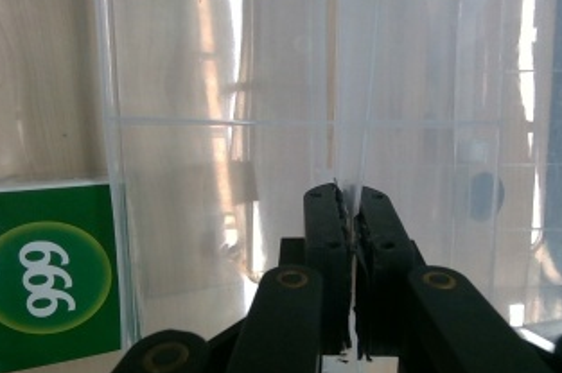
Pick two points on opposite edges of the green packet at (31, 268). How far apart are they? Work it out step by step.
Physical size ≈ 8.2 cm
Edges: (18, 191), (49, 363)
Size in the image = sqrt((49 - 18)^2 + (363 - 191)^2) = 175 px
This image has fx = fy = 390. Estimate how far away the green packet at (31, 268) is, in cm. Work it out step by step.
Distance = focal length * physical size / size in the image = 390 * 8.2 / 175 = 18.3 cm
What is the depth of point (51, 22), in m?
0.233
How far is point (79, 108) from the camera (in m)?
0.245
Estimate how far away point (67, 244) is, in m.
0.179
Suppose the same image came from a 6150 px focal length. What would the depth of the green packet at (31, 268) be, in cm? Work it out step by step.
Distance = focal length * physical size / size in the image = 6150 * 8.2 / 175 = 288.2 cm
